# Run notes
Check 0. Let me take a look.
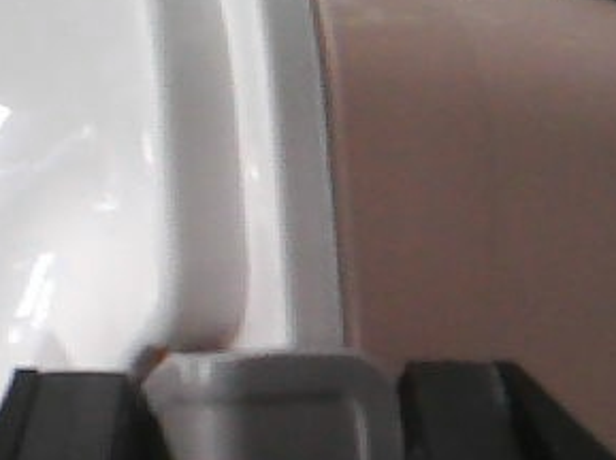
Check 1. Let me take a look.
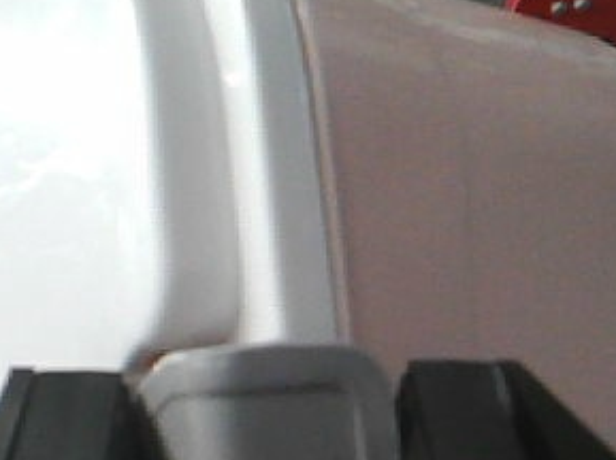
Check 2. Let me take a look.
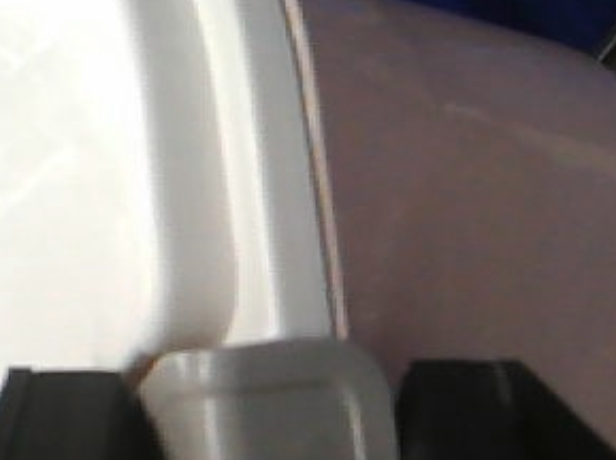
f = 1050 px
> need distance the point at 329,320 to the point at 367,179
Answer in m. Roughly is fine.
approx. 0.03 m
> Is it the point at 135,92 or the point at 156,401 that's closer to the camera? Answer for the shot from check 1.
the point at 156,401
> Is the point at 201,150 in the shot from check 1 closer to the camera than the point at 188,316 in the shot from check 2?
no
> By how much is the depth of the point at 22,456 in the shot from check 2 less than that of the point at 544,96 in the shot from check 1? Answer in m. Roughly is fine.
0.13 m
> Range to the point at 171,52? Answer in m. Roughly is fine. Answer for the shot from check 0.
approx. 0.12 m
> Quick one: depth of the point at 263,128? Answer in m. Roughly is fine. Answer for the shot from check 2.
approx. 0.12 m
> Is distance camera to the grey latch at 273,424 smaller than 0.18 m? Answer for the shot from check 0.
yes
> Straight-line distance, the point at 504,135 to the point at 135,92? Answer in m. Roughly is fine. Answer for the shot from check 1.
approx. 0.09 m
